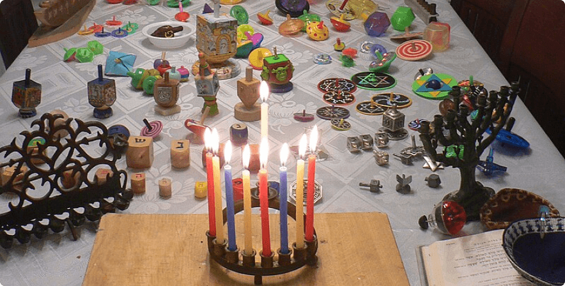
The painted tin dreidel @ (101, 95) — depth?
42.4 inches

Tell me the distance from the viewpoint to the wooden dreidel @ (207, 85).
42.9 inches

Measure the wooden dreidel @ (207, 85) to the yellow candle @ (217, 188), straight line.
14.2 inches

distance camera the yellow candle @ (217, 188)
29.3 inches

